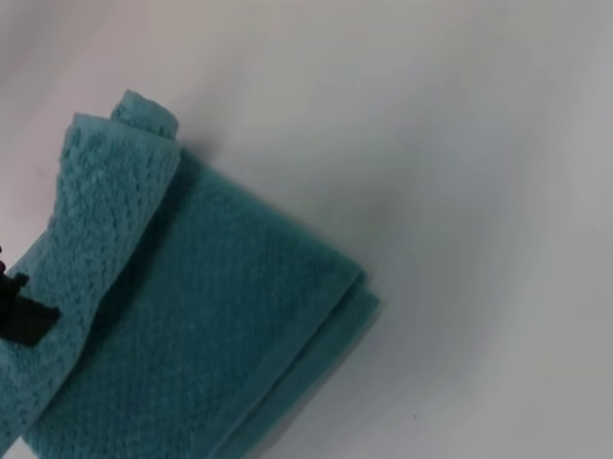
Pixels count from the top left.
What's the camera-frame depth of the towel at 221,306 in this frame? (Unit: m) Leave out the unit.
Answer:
0.310
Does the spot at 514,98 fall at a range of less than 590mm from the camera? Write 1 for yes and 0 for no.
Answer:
1
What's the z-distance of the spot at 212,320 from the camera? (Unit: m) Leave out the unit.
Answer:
0.308
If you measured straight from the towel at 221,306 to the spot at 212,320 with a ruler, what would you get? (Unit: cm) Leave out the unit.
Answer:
0.9
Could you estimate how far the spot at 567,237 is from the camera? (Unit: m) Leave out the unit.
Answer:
0.314
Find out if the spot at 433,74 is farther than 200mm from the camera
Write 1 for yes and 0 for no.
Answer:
1
